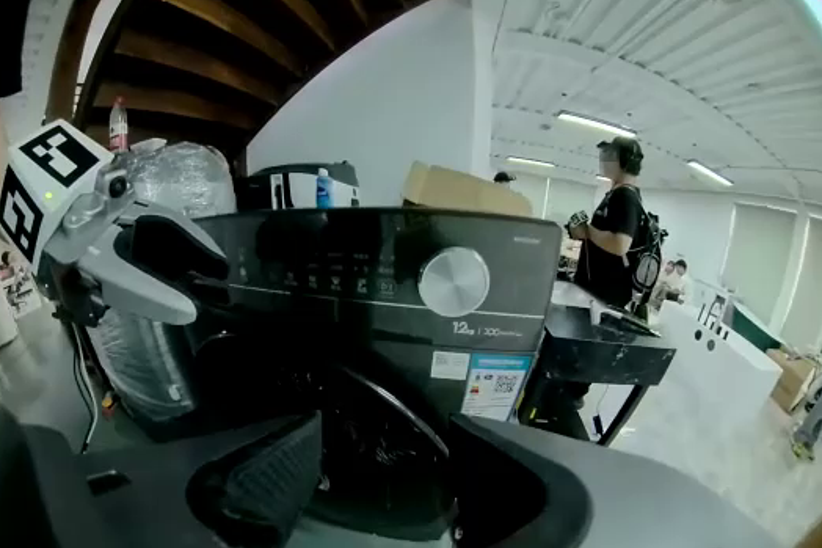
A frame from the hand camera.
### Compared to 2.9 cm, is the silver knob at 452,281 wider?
Yes.

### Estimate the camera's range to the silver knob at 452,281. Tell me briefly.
Depth: 20.6 cm.

